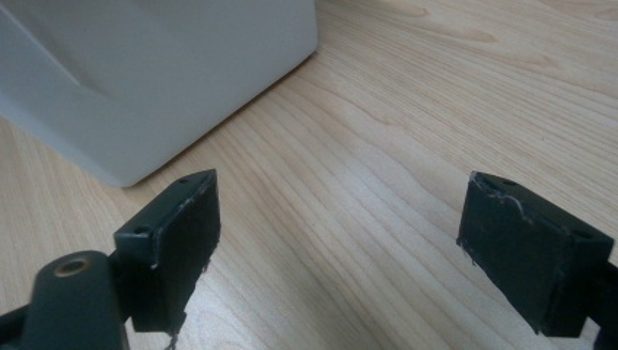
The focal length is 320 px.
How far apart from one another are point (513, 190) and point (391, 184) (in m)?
0.075

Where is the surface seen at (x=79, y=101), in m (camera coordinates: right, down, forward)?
(-0.094, -0.030, 0.129)

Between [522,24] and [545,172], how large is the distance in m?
0.114

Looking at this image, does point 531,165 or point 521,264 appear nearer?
point 521,264

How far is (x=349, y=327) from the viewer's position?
0.122 m

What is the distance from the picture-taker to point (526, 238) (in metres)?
0.071

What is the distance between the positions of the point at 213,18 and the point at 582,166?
7.20 inches

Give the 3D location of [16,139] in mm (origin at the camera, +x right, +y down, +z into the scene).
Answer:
(-200, -24, 216)

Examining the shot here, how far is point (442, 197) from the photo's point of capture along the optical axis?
0.145 metres

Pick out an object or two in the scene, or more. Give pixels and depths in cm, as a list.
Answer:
- box [147, 75]: 14.2 cm

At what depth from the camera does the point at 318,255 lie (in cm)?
13.9

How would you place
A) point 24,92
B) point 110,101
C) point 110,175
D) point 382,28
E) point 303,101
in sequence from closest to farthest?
point 24,92, point 110,101, point 110,175, point 303,101, point 382,28

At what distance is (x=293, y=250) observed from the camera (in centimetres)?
14.3

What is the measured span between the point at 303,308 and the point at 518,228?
0.086m

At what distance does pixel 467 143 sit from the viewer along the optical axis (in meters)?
0.159

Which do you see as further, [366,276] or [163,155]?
[163,155]

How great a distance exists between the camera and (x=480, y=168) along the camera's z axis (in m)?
0.150

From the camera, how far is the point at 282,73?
197 millimetres
